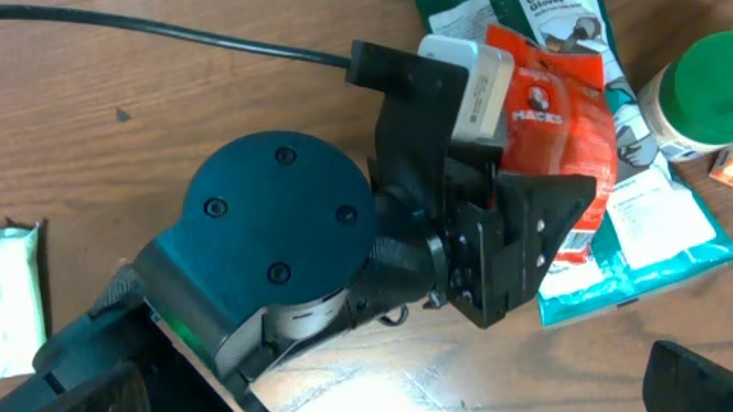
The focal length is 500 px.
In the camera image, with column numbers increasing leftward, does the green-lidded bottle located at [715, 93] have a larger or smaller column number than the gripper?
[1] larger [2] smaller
2

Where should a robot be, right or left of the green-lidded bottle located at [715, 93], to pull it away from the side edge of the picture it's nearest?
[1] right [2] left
2

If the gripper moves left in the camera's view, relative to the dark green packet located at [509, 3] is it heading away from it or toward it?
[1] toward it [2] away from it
2

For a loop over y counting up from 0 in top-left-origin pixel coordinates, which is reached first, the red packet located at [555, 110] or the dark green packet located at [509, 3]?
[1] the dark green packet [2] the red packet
1

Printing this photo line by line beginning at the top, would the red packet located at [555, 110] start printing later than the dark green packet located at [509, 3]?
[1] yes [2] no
1

